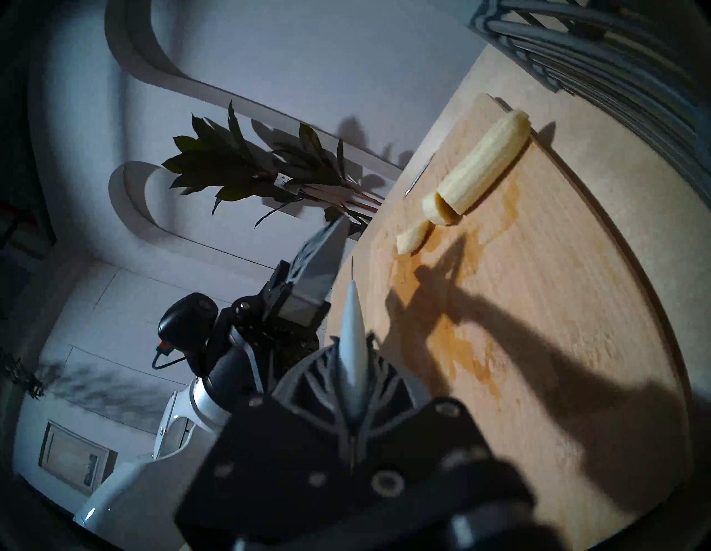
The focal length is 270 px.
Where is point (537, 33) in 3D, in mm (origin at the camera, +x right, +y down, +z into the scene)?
(83, -109, 92)

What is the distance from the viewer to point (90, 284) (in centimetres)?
197.3

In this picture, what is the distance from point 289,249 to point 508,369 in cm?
212.4

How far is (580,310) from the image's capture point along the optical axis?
111mm

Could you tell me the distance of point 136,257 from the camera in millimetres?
2089

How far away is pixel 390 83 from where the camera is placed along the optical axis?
1.261m

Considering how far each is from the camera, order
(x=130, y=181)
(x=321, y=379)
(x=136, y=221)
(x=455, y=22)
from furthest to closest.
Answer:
(x=136, y=221), (x=130, y=181), (x=455, y=22), (x=321, y=379)

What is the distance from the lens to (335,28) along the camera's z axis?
3.555 feet

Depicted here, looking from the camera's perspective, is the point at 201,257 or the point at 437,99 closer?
the point at 437,99

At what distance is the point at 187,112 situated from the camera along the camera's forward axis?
4.009ft

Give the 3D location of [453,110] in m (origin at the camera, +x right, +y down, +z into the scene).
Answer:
(0.136, -0.222, 0.340)

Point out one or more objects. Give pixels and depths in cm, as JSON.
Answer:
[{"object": "orange-brown stain", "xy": [458, 347], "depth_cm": 18.1}, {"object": "stub", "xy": [481, 164], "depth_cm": 19.0}, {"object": "knife", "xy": [351, 327], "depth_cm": 11.5}]

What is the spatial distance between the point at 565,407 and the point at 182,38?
1876 millimetres

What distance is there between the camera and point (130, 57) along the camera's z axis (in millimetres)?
1051

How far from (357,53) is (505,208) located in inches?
55.79

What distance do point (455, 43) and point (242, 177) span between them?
1.198m

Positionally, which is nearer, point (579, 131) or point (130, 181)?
point (579, 131)

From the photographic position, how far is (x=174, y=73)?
123.0 centimetres
